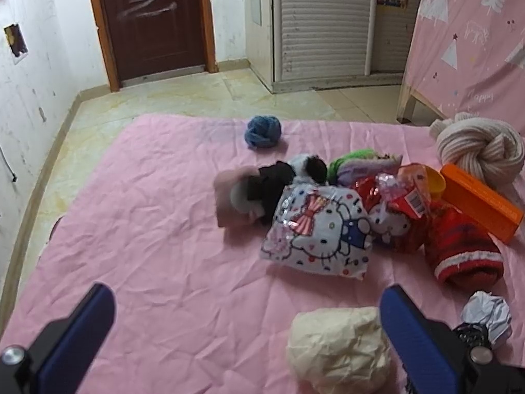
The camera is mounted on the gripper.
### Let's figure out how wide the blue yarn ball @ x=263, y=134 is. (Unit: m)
Looks like 0.035 metres.

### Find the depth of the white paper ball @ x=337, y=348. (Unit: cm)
It's 13.3 centimetres away.

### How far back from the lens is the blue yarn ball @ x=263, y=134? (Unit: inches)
Approximately 11.8 inches.

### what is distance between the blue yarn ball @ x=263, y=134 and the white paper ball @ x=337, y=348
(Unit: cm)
Roughly 21.6 centimetres.

